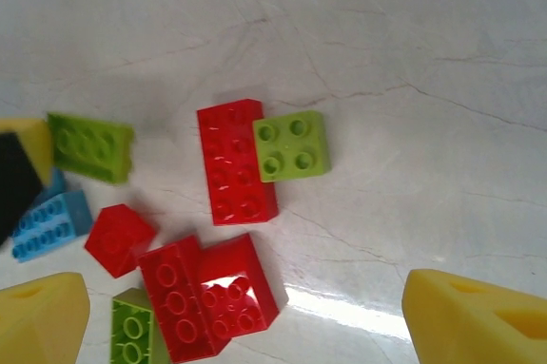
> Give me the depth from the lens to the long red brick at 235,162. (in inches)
7.6 inches.
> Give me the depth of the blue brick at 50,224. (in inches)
10.0 inches.
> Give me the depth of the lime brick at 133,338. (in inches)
8.8 inches.
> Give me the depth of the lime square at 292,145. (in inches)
7.1 inches.
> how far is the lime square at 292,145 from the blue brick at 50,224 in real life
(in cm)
17.8 centimetres.
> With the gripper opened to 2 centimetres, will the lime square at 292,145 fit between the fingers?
No.
